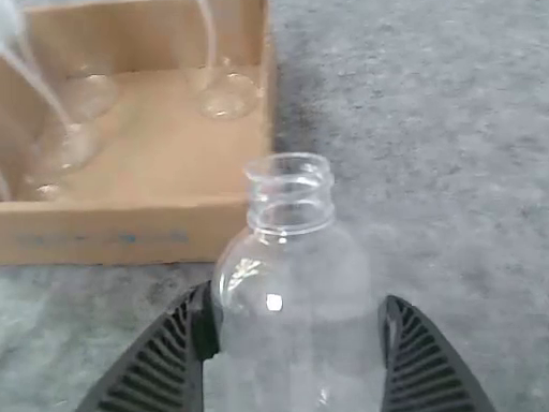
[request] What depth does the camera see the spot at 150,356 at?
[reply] Looks like 4 inches.
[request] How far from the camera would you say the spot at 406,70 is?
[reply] It's 12 inches away.
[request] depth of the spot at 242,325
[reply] Its depth is about 5 inches.
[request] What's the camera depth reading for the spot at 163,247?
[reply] 9 inches, roughly.
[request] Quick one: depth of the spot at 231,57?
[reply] The camera is 12 inches from the spot at 231,57.
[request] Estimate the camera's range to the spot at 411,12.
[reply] That's 13 inches.
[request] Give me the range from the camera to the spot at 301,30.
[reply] Roughly 13 inches from the viewpoint.
